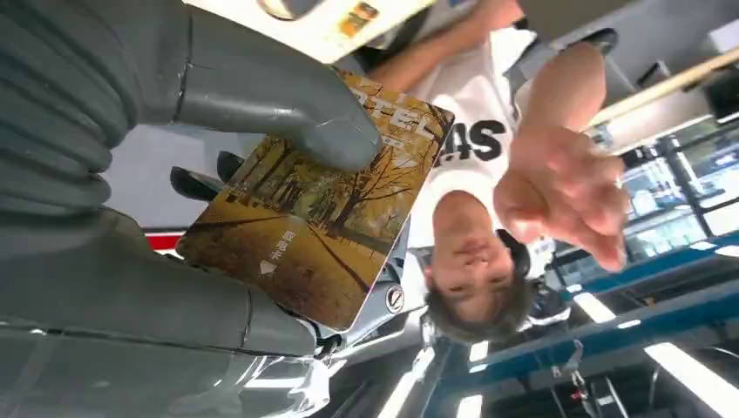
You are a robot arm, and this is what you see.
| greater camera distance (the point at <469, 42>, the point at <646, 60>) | point at <646, 60> |
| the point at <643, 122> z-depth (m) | 2.27 |
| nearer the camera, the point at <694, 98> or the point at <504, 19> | point at <504, 19> |
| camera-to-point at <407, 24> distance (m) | 0.72 |
